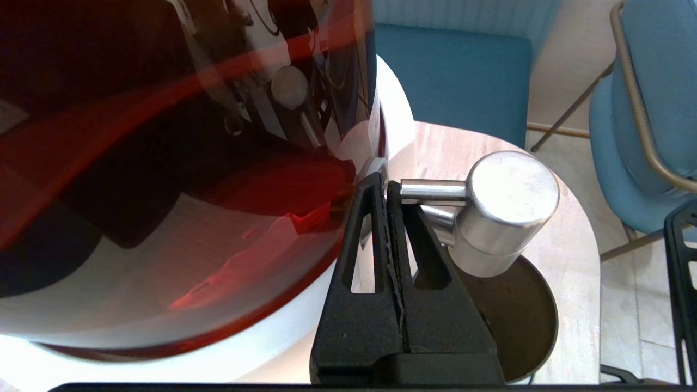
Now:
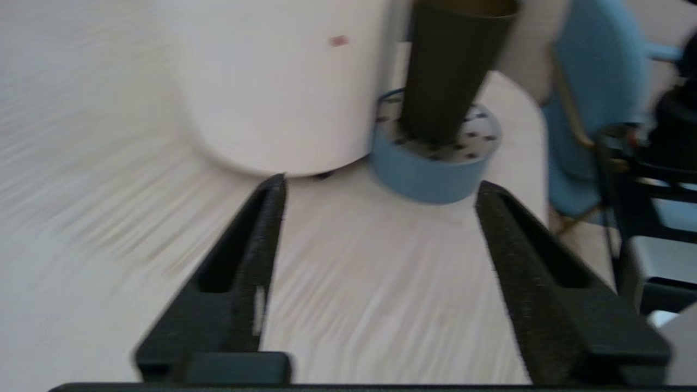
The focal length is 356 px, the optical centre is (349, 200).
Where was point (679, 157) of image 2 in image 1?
out of view
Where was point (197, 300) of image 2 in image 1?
on the gripper
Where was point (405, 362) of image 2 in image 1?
out of view
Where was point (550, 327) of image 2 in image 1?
on the gripper
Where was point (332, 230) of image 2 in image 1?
out of view
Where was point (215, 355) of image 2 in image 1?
on the gripper
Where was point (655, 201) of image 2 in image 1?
out of view
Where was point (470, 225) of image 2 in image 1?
out of view
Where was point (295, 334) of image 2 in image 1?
out of view
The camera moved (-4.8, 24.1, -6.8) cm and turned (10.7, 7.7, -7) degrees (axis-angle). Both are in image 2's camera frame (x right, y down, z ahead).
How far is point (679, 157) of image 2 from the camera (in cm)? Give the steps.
Same point in image 1: out of view, so can't triangulate
Depth by eye ≈ 42.0 cm
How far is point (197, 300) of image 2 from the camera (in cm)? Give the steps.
Same point in image 1: it moves with the camera, so can't triangulate
Depth by eye ≈ 7.6 cm
